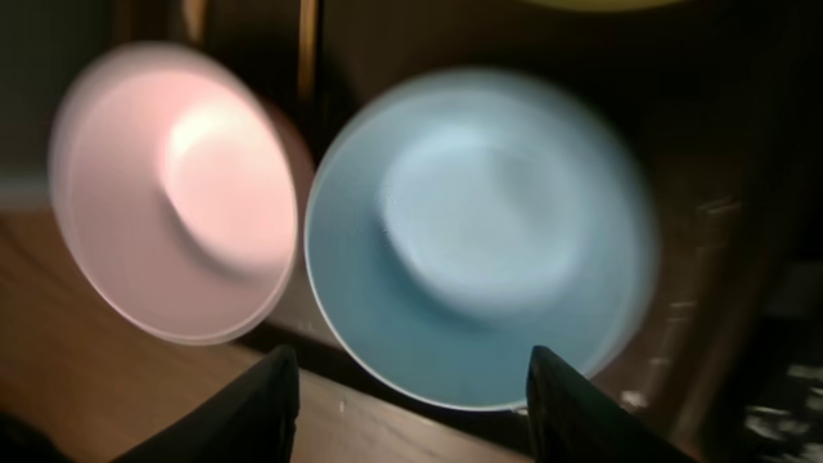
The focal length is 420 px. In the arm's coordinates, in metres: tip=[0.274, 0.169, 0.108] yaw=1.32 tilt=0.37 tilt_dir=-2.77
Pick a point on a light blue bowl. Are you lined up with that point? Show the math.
Light blue bowl: pixel (481, 238)
Where the gripper would land: (460, 272)
Offset right in the image ≈ 0.010 m
Offset up in the image ≈ 0.017 m
Image right, in the arm's axes = (cos(yaw), sin(yaw)) = (cos(1.32), sin(1.32)) = (0.248, 0.969)
Image up, in the arm's axes = (-sin(yaw), cos(yaw)) = (-0.969, 0.248)
Move = offset right × image right + offset up × image up = 0.010 × (0.248, 0.969) + 0.017 × (-0.969, 0.248) = (-0.014, 0.014) m
Target = tip + move = (0.274, 0.169) + (-0.014, 0.014) = (0.260, 0.183) m
Length of the move = √((-0.014)² + 0.014²) = 0.01980 m
Lined up (within 0.02 m)? 0.01980 < 0.02, so yes
